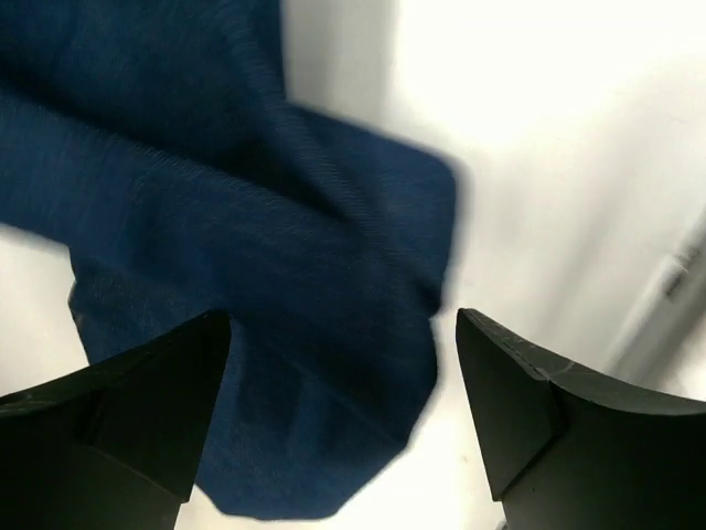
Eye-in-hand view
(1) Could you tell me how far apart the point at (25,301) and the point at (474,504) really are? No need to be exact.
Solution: 285 millimeters
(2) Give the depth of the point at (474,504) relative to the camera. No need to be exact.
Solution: 263 millimeters
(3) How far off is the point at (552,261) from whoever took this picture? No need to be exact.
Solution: 166 millimeters
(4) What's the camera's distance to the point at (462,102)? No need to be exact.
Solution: 139 millimeters
